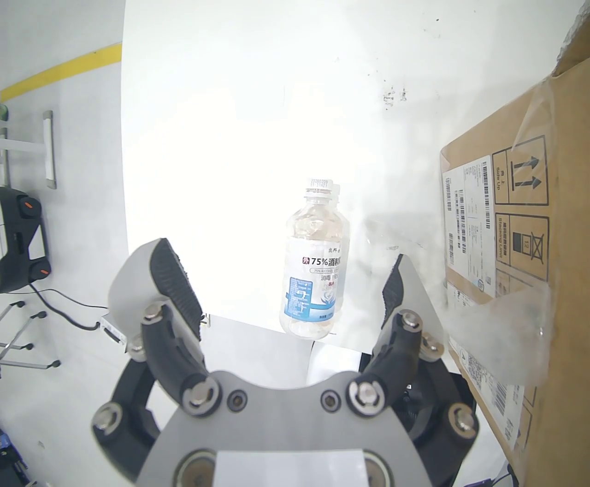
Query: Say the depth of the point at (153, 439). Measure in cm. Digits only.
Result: 6.3
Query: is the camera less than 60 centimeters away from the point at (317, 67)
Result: Yes
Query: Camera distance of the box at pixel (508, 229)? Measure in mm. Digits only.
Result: 116
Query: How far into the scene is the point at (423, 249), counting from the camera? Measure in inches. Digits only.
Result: 10.0
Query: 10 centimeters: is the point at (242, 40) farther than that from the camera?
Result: Yes
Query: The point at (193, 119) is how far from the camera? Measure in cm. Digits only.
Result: 30.8
